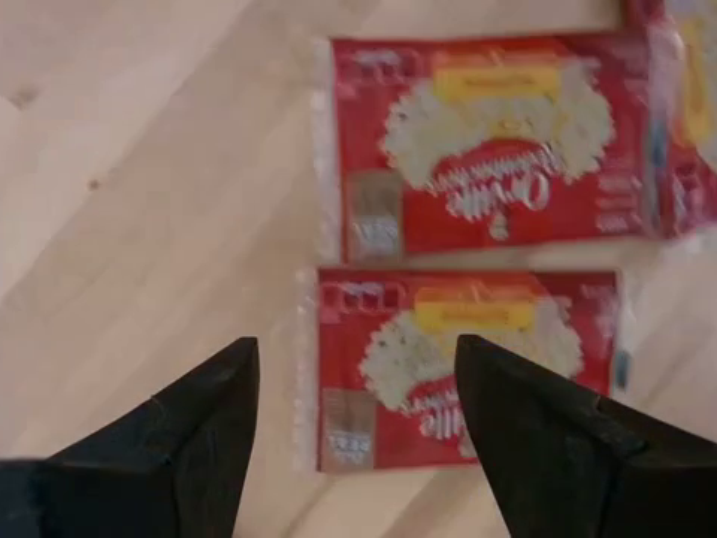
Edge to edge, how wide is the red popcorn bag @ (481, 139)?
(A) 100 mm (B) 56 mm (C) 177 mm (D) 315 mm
(A) 100 mm
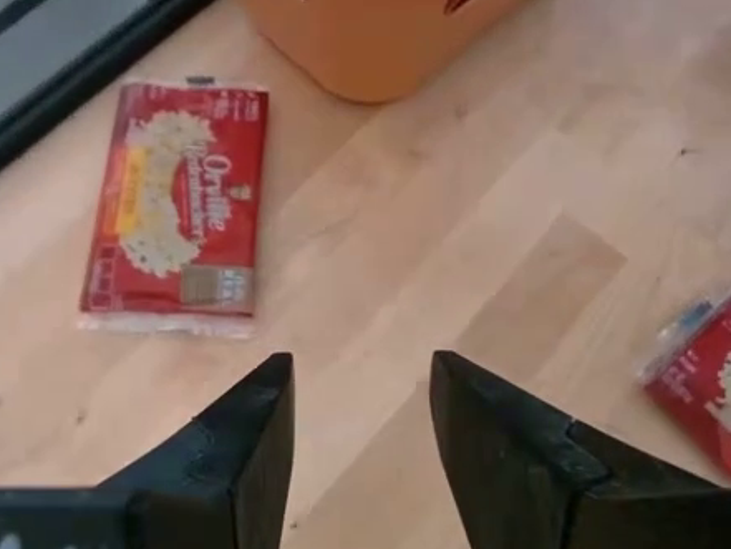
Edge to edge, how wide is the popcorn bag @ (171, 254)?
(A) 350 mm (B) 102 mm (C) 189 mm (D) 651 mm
(B) 102 mm
